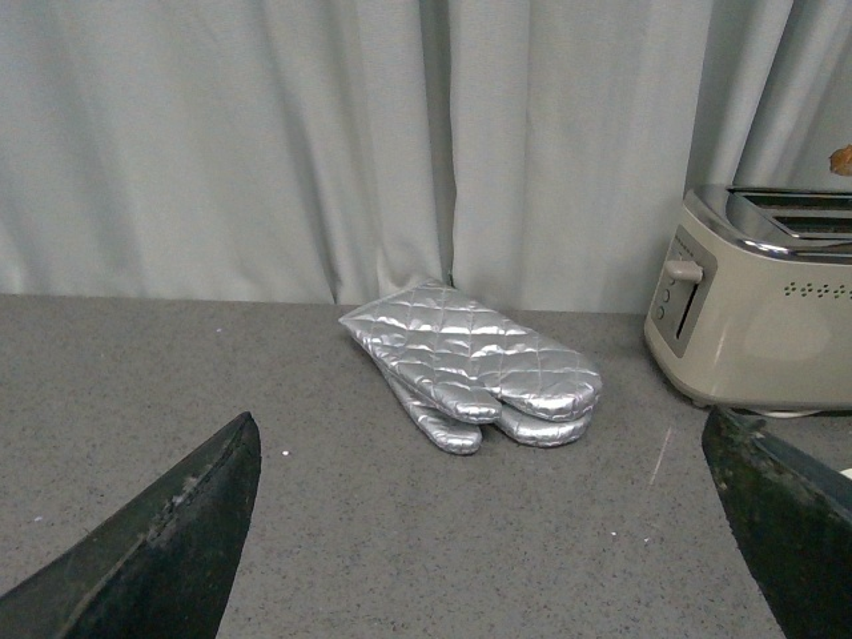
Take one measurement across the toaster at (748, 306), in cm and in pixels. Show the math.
Actual span ≈ 22.9 cm
Edges: (748, 189), (748, 408)
Span in pixels = 408 − 189 = 219 px
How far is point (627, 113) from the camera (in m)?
0.555
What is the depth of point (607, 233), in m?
0.633
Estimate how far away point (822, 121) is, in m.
0.594
